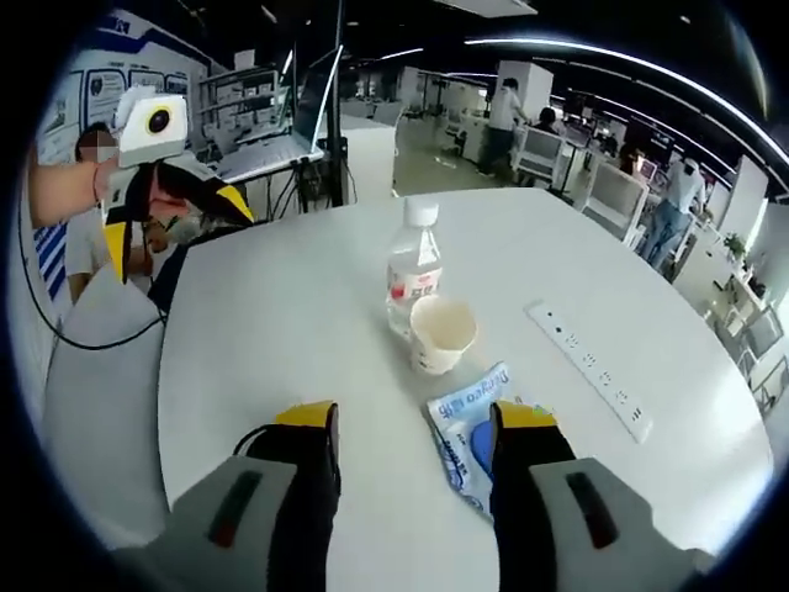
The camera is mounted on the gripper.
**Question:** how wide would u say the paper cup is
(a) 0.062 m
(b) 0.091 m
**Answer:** a

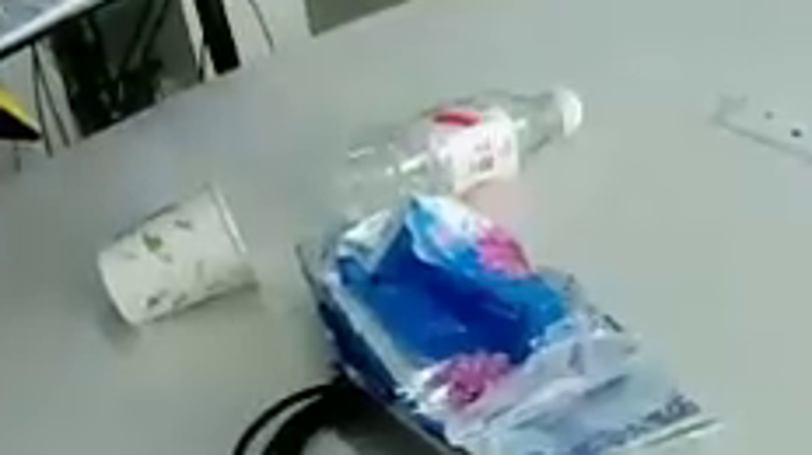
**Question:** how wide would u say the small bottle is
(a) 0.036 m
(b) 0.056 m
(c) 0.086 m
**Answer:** b

